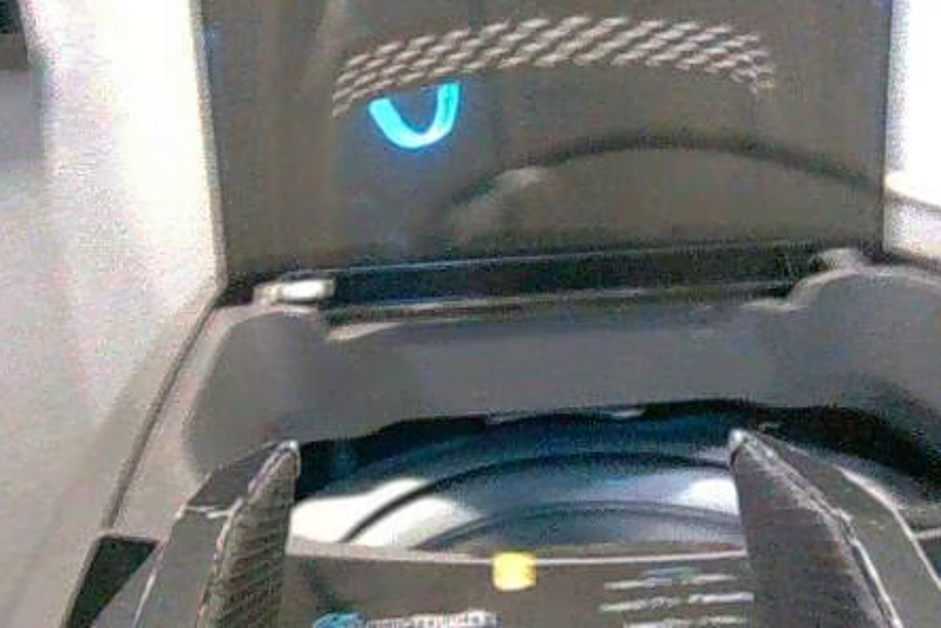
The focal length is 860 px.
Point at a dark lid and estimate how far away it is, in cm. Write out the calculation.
Location: (535, 49)
Edge pixels: (208, 65), (886, 65)
Apparent size = 886 − 208 = 678 px
Actual size ≈ 40.4 cm
Distance = focal length × actual size ÷ apparent size = 860 × 40.4 ÷ 678 = 51.2 cm
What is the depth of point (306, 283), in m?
0.52
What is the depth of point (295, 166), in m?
0.52
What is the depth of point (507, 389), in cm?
52.7
